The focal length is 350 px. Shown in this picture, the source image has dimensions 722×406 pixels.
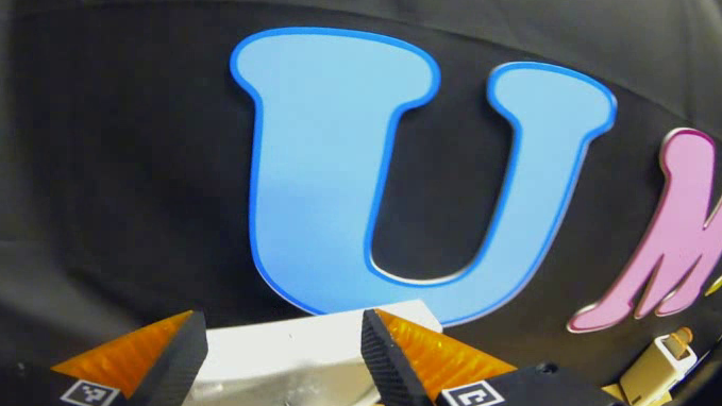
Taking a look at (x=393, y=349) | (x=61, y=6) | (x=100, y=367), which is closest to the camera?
(x=100, y=367)

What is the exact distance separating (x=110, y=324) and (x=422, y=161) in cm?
51.5

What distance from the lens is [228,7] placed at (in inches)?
8.80

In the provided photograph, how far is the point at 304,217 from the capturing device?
11.47 inches

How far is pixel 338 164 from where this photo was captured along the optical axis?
0.271 m

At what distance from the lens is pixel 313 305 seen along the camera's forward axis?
327mm

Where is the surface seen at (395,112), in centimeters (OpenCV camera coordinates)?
(2.8, -7.8, 25.2)

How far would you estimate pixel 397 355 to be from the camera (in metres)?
0.111

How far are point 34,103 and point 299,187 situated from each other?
0.353m

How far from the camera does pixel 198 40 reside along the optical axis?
234 millimetres

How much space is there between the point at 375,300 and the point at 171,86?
297 mm

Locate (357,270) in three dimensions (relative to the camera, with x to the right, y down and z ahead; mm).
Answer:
(-1, 70, 309)

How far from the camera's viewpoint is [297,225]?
0.295m

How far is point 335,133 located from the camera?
261mm

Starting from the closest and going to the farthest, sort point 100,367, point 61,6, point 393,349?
point 100,367 < point 393,349 < point 61,6

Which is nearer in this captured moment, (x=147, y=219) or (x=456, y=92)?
(x=456, y=92)

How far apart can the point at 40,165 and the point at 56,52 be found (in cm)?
16.7

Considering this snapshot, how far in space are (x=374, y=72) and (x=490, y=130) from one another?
10.5 centimetres

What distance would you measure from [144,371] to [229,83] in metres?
0.247

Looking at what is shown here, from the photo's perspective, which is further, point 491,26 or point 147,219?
point 147,219

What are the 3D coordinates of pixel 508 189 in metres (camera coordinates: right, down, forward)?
(0.127, -0.009, 0.273)

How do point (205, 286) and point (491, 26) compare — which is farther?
point (205, 286)

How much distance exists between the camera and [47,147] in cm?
27.6
